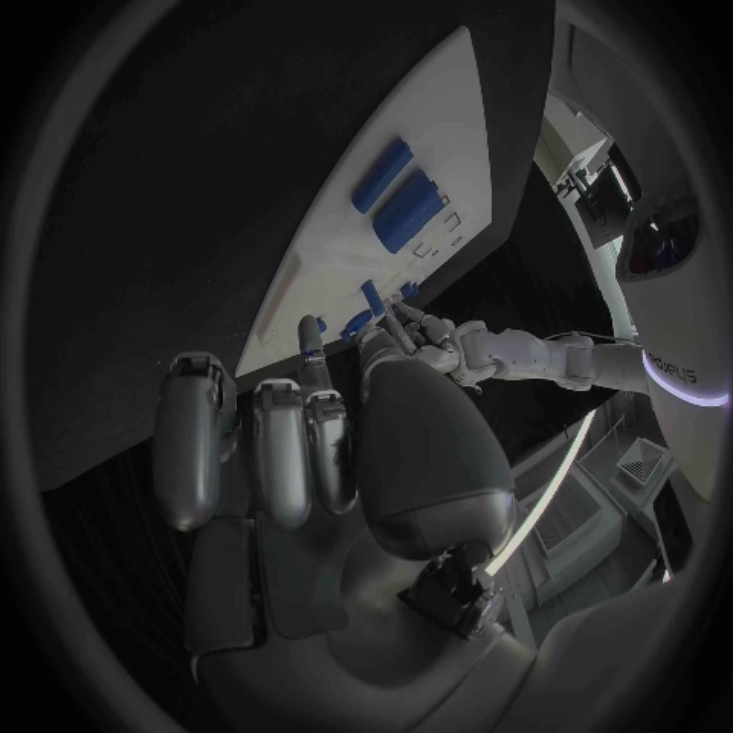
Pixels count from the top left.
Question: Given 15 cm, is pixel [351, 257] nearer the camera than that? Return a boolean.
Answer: false

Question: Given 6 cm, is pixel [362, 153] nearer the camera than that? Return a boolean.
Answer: false

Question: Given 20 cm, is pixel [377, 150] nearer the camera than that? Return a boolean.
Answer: true

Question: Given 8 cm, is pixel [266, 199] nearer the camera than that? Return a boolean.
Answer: false

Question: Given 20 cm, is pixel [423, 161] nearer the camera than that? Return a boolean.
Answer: true

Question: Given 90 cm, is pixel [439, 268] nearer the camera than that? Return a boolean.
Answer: true

